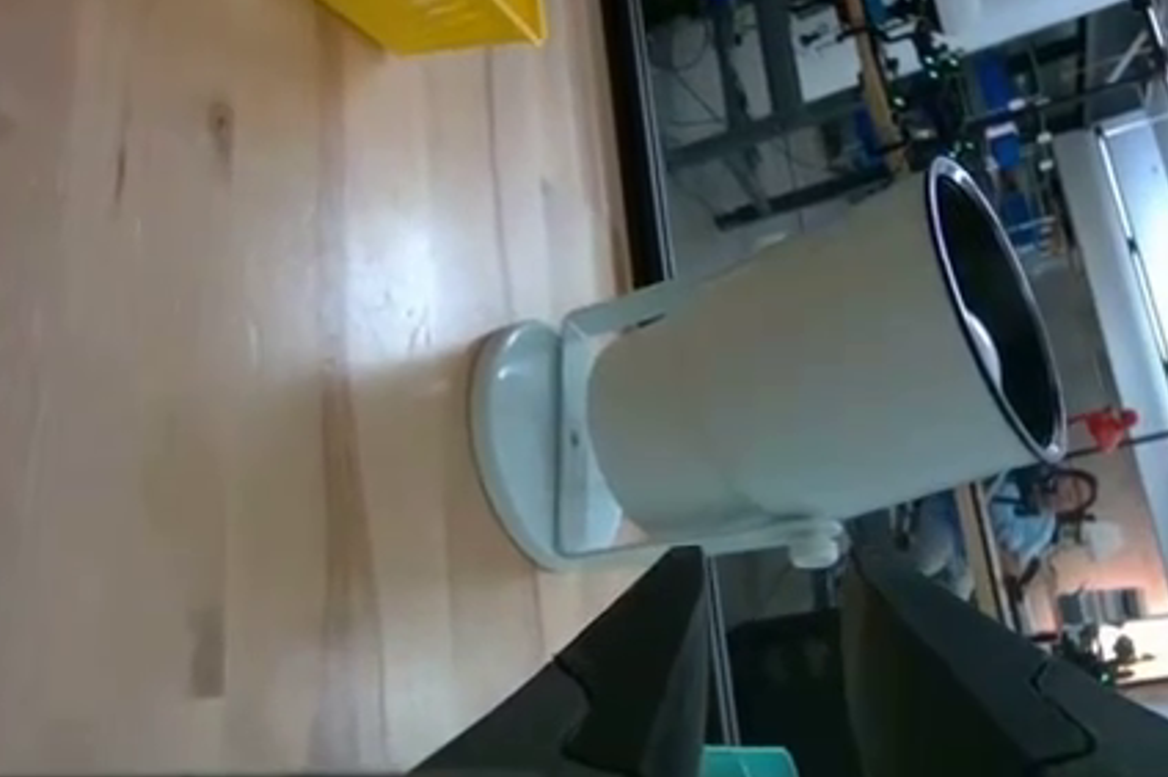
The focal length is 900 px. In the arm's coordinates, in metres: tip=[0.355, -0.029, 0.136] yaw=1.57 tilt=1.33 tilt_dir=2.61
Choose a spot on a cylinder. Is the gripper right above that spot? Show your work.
Cylinder: at (841, 387)
Where the gripper would land: (4, 758)
Gap right in the image ≈ 0.118 m
Gap up in the image ≈ 0.129 m
Image right, in the arm's axes = (cos(yaw), sin(yaw)) = (cos(1.57), sin(1.57)) = (0.001, 1.000)
Image up, in the arm's axes = (-sin(yaw), cos(yaw)) = (-1.000, 0.001)
Move = gap right × image right + gap up × image up = 0.118 × (0.001, 1.000) + 0.129 × (-1.000, 0.001) = (-0.129, 0.118) m
Goal = tip + move = (0.355, -0.029) + (-0.129, 0.118) = (0.226, 0.089) m
Length of the move = √((-0.129)² + 0.118²) = 0.175 m
Lined up (within 0.02 m)? 0.175 ≥ 0.02, so no
